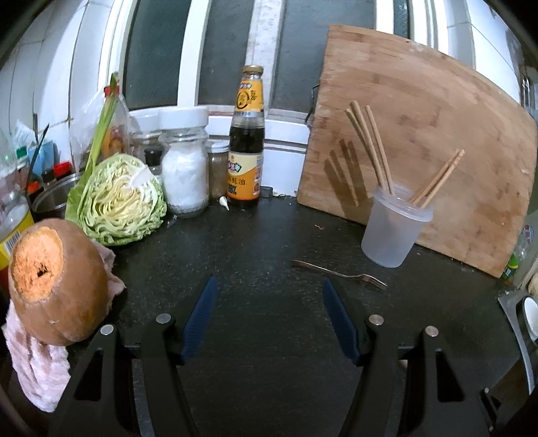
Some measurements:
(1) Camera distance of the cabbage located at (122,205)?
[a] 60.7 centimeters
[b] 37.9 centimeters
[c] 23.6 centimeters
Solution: c
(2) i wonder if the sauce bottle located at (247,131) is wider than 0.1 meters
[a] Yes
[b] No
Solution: b
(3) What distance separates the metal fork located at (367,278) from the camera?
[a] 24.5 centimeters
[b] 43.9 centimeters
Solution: a
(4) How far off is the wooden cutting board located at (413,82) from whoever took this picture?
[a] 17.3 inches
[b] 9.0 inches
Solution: b
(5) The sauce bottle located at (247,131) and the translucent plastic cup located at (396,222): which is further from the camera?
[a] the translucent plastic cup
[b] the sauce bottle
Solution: b
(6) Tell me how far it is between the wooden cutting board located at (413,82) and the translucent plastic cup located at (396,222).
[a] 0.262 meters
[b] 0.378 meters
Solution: a
